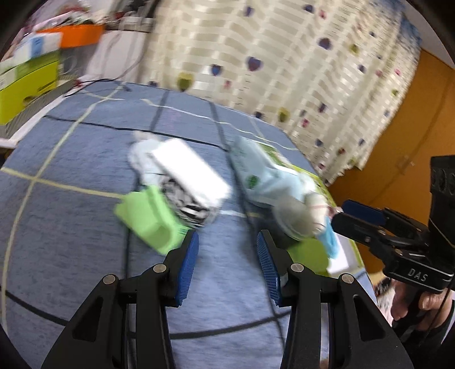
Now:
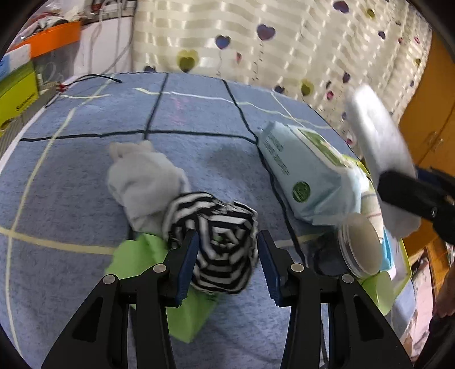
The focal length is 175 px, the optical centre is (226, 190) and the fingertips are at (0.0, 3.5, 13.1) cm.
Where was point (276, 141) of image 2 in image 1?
[241, 150]
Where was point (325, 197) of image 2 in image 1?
[267, 186]
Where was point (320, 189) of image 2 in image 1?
[264, 180]
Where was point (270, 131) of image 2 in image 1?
[238, 143]
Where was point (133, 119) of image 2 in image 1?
[139, 121]
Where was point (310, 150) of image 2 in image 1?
[260, 154]
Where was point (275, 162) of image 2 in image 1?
[238, 163]
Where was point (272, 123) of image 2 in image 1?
[240, 138]
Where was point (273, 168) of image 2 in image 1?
[236, 167]
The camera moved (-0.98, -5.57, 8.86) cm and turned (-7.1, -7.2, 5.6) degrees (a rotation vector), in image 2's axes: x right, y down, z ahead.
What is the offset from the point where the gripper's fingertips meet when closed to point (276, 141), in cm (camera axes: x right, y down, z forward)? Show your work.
In image 1: (241, 150)
Lens distortion: too large to triangulate
Depth by eye: about 22.2 cm
Right of the camera: about 6.8 cm
Down from the camera: about -6.6 cm
Offset = (right, down, depth) - fingertips = (6.8, -6.6, 22.2) - (0.0, 3.5, 13.1) = (6.8, -10.1, 9.1) cm
Is that point where the fingertips would close? no
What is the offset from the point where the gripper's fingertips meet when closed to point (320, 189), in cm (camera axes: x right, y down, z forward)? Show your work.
In image 1: (264, 180)
Lens distortion: large, but it has little effect on this depth
With the camera's turn undone = (264, 180) rotated by (7.1, 7.2, -5.6) degrees = (286, 152)
Parallax in y = 152 - 189 = -37 px
Pixels from centre = 152 - 190 = -38 px
Depth = (focal length * move down - pixels from centre * move ahead) / parallax = (175 * (-5.57) - (-38) * 8.86) / (-37) = (-974.75 - (-336.68)) / (-37) = -638.07 / (-37) = 17.2 cm
Right of the camera: about 10.3 cm
Down from the camera: about -0.1 cm
Offset = (right, down, depth) - fingertips = (10.3, -0.1, 17.2) - (0.0, 3.5, 13.1) = (10.3, -3.6, 4.1) cm
Is that point where the fingertips would close? no
